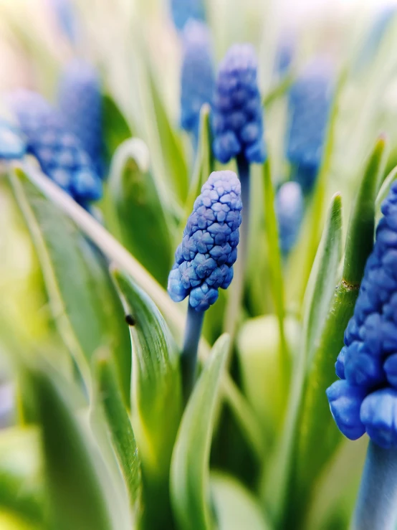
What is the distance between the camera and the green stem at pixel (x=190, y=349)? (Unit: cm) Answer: 15.1 cm.
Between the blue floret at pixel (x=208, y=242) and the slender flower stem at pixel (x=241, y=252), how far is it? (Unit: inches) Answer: 2.1 in.
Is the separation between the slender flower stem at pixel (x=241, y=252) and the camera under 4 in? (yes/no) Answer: No.
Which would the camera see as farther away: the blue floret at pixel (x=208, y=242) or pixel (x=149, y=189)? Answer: Pixel (x=149, y=189).
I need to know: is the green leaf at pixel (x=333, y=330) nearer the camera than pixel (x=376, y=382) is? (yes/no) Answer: No.
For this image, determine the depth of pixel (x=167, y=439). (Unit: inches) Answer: 6.4 in.
